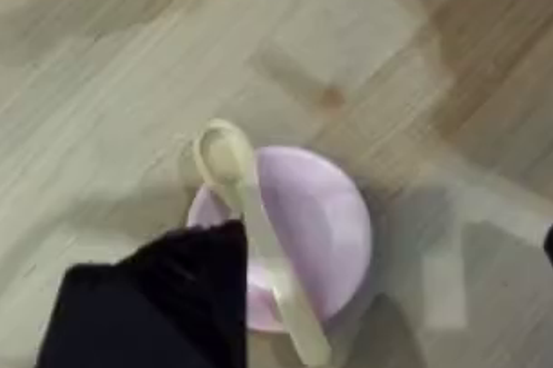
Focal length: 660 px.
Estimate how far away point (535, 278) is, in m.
0.29
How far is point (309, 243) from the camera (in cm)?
28.8
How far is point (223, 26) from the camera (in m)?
0.31
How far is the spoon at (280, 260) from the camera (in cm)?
27.5
